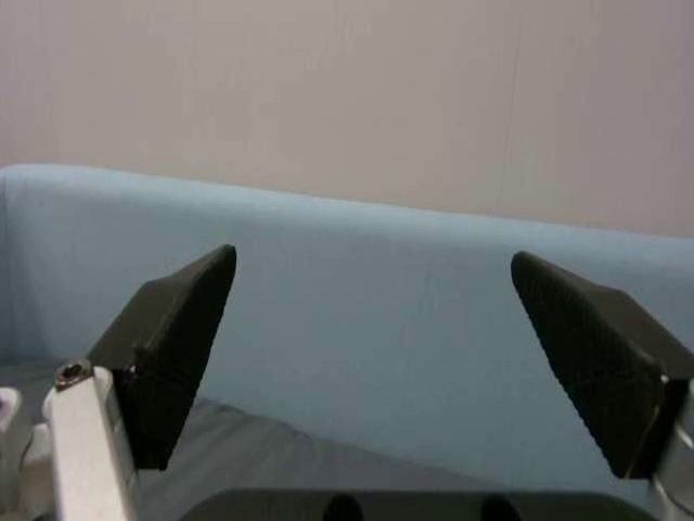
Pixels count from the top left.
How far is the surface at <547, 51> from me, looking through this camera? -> Around 0.638 metres.
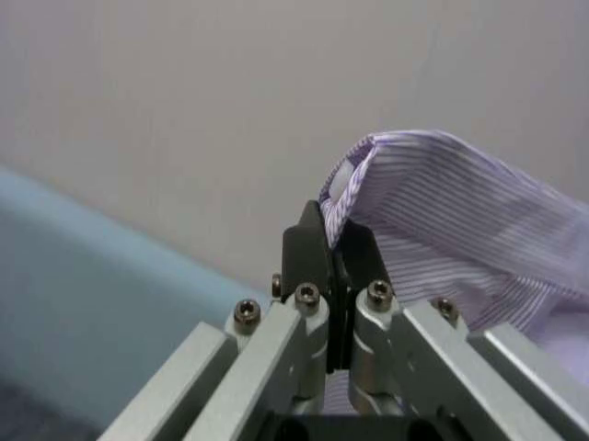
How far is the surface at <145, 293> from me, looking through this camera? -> Around 0.726 metres.
